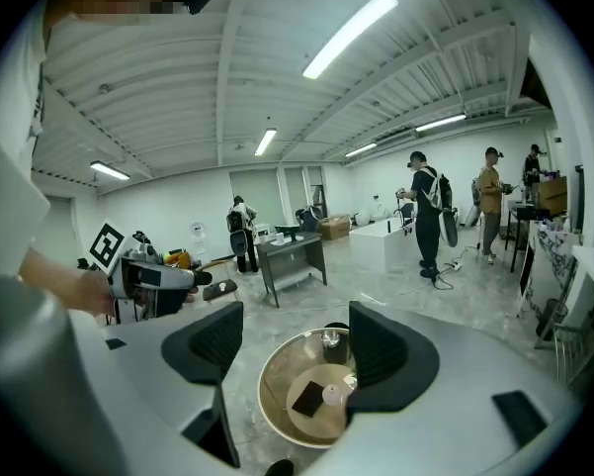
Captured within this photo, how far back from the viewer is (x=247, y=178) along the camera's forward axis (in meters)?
4.346

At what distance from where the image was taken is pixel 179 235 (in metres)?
3.545

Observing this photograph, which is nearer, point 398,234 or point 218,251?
point 398,234

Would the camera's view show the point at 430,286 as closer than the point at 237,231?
Yes

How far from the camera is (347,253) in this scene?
308.9 cm

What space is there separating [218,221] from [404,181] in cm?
581.0

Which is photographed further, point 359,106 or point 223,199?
point 223,199

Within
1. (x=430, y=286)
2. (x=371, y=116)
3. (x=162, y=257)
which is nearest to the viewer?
(x=430, y=286)

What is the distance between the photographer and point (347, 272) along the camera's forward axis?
7.602 ft

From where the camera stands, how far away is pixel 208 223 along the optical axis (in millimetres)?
3884

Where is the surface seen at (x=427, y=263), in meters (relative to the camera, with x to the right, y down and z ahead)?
(1.800, 0.375, 1.678)

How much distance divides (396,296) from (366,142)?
174.08 inches

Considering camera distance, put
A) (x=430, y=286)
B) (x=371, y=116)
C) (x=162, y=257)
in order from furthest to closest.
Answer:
(x=162, y=257), (x=371, y=116), (x=430, y=286)

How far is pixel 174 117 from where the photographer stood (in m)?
1.471

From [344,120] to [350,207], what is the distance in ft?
11.596

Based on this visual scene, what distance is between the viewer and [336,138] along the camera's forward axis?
11.907 feet

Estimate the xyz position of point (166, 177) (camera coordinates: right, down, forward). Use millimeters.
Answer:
(-3694, -1666, 3218)

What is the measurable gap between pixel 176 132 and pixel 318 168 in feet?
15.351

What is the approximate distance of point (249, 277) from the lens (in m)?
2.796

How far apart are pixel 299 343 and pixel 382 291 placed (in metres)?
1.342

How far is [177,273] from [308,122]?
11.679ft

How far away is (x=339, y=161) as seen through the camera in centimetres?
541.0

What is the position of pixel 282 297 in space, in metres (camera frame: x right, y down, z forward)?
(-0.203, 0.821, 1.991)
